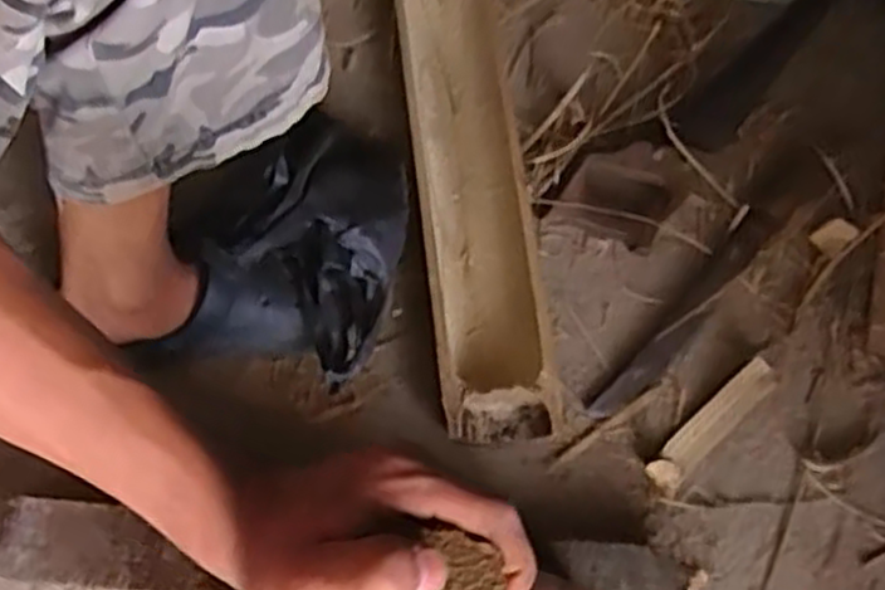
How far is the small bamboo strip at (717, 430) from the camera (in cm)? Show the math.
Edge pixels: (769, 362), (654, 486)
Actual size ≈ 14.3 cm
Size in the image = √((769 − 654)² + (486 − 362)²) = 169 px
Focal length ≈ 950 px
Distance = focal length × actual size ÷ size in the image = 950 × 14.3 ÷ 169 = 80.4 cm
